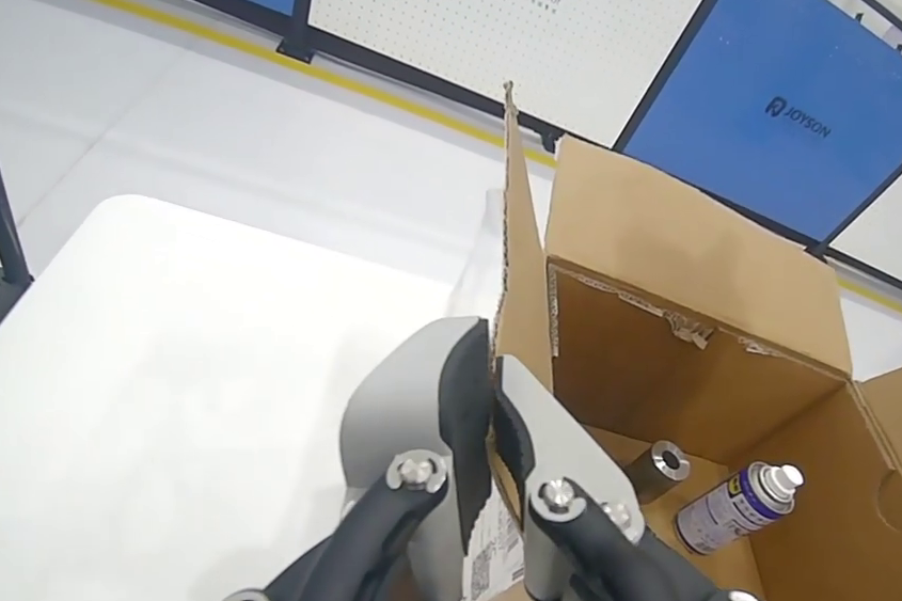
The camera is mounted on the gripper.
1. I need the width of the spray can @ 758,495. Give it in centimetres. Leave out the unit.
4.2
